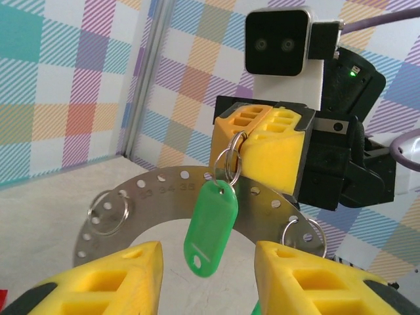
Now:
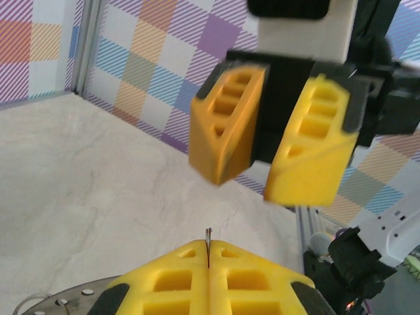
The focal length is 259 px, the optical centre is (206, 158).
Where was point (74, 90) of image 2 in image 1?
[123, 154]
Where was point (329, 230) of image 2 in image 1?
hidden
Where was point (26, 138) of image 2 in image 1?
[83, 194]
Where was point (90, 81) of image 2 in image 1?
[137, 146]
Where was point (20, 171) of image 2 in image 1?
[76, 222]
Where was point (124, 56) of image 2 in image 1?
[166, 123]
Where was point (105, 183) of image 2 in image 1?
[145, 234]
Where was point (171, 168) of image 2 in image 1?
hidden
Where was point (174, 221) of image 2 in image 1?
hidden
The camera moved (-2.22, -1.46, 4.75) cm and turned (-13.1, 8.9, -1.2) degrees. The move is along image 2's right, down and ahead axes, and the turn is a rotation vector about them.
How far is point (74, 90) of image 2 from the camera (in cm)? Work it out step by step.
Same point in image 1: (123, 154)
Lens distortion: small
With the camera's turn undone = (123, 154) rotated by (13.1, -8.9, 1.2) degrees = (73, 89)
Parallax in x = 73 - 74 = -1 px, too small to triangulate
Depth: about 77.6 cm
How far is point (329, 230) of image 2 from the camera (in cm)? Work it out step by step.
Same point in image 1: hidden, so can't triangulate
Depth: about 69.5 cm
